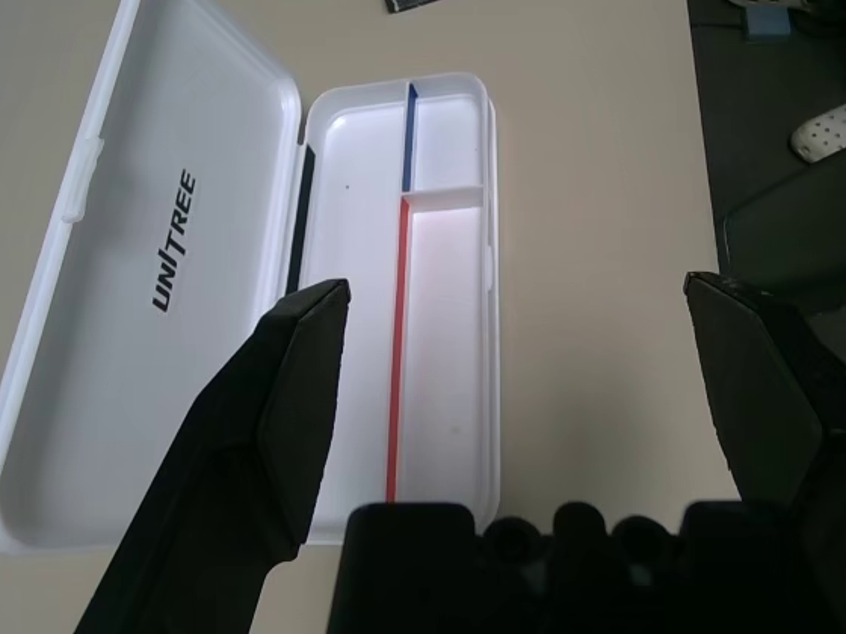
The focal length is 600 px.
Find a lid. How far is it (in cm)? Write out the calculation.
Pixel: (160, 267)
Endpoints: (76, 547), (236, 28)
Apparent size = √((236 - 76)² + (547 - 28)²) = 543 px
Real size ≈ 19.6 cm
Depth = focal length · real size / apparent size = 600 · 19.6 / 543 = 21.7 cm
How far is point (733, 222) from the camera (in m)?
0.43
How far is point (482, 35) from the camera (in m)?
0.29
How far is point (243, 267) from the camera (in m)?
0.24
